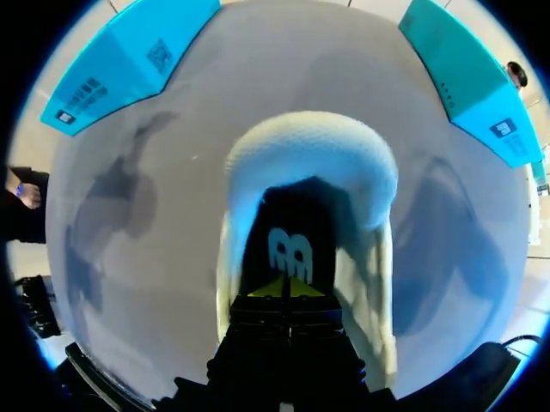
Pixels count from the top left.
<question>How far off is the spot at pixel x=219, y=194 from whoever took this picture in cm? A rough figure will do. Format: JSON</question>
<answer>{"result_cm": 15}</answer>
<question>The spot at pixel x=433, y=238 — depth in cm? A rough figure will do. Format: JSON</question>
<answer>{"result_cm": 15}</answer>
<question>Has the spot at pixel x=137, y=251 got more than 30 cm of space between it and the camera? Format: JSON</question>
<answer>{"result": false}</answer>
